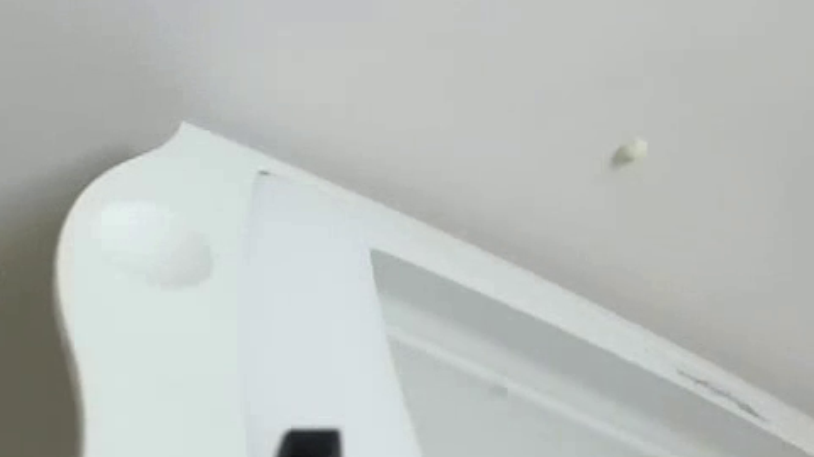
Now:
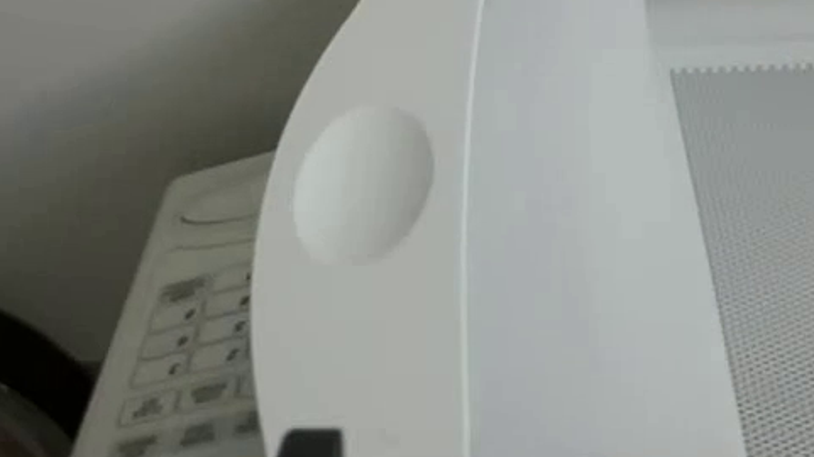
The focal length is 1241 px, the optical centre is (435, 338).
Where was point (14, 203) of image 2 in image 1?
out of view
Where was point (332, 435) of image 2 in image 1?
on the gripper
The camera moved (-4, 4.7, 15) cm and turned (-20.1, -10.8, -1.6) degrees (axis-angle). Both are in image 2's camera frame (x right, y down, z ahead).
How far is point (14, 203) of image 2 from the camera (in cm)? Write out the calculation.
Same point in image 1: out of view, so can't triangulate
Depth by eye ≈ 47.5 cm
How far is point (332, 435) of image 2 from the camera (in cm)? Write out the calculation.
Same point in image 1: it moves with the camera, so can't triangulate
Depth by eye ≈ 15.2 cm
